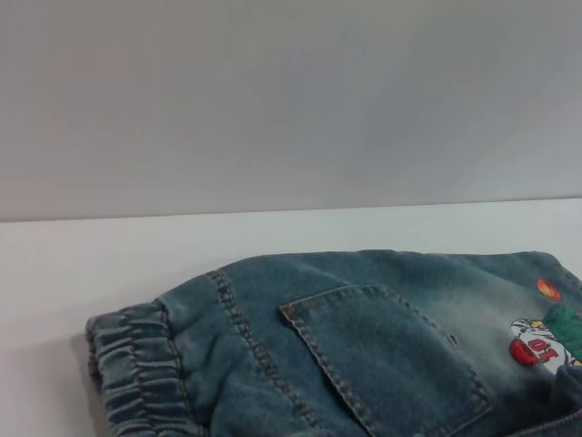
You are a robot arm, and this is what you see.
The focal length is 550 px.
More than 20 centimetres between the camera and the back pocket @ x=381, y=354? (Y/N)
Y
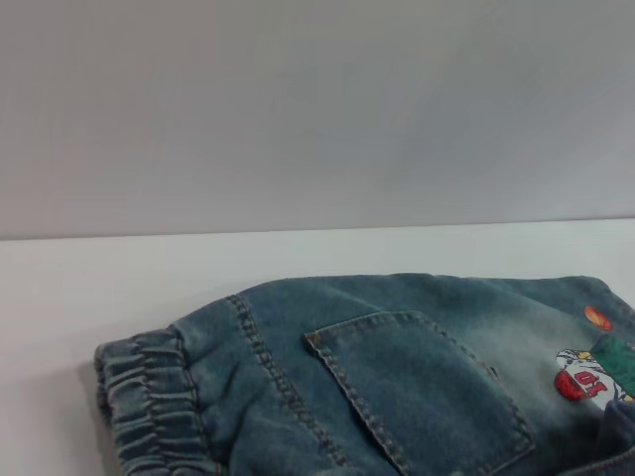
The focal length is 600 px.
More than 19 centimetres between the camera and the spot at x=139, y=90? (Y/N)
Y
